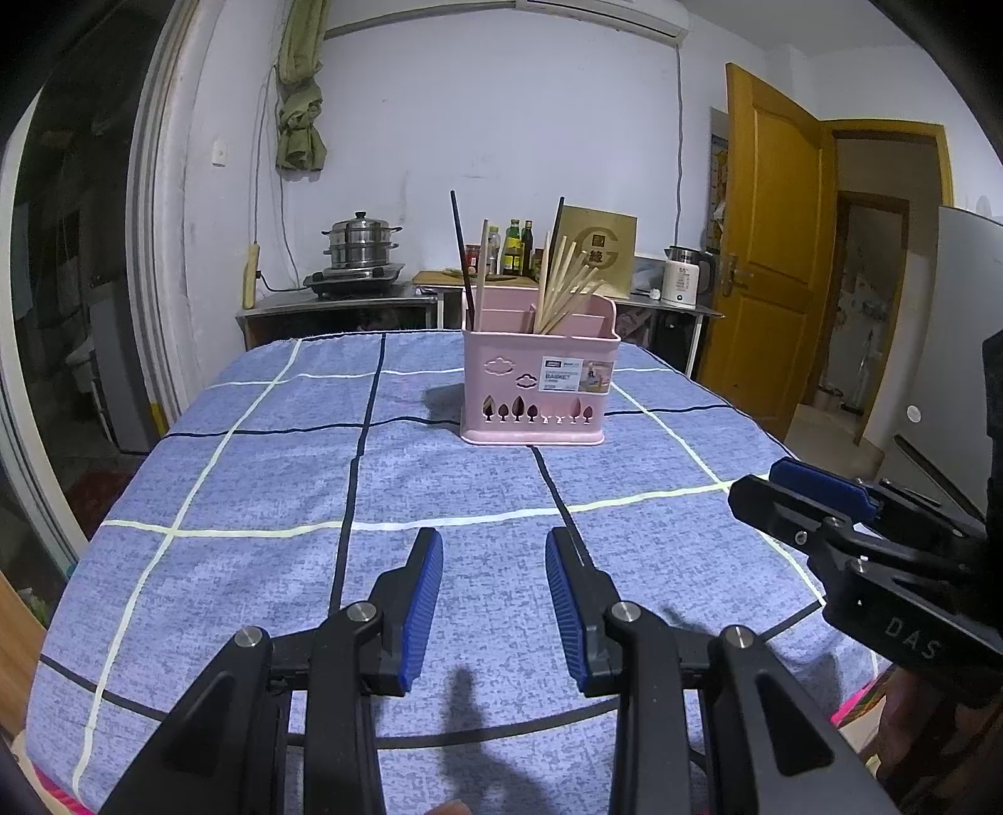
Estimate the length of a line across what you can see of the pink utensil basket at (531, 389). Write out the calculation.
True size ≈ 13.8 cm
Edge pixels: (464, 364), (612, 368)
Size in the image = √((612 − 464)² + (368 − 364)²) = 148 px
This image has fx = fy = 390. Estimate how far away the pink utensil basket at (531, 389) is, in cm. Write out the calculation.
Distance from the camera = focal length × true size ÷ size in the image = 390 × 13.8 ÷ 148 = 36.4 cm
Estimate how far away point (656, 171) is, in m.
1.398
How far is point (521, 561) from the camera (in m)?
0.243
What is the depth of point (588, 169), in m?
1.401
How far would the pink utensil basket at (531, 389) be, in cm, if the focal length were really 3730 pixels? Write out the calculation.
Distance from the camera = focal length × true size ÷ size in the image = 3730 × 13.8 ÷ 148 = 347.8 cm
